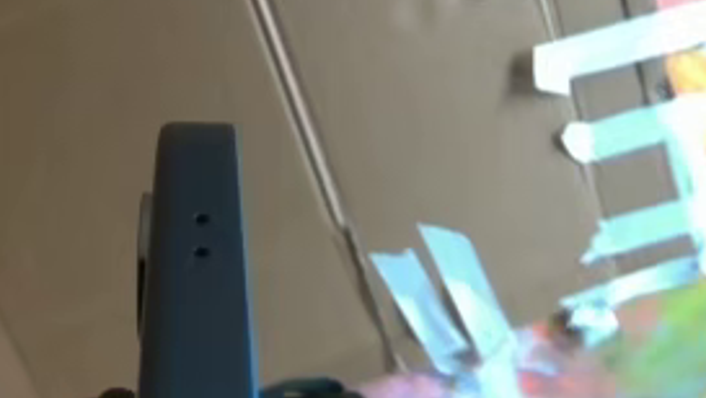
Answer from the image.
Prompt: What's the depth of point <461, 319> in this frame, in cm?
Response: 112.2 cm.

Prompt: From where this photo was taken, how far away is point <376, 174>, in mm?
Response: 1022 mm.

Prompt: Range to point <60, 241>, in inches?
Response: 38.4 in.

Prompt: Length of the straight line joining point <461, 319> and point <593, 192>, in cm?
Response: 22.5 cm.

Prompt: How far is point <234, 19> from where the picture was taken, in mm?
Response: 918 mm.

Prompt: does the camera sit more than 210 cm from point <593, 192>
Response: No.

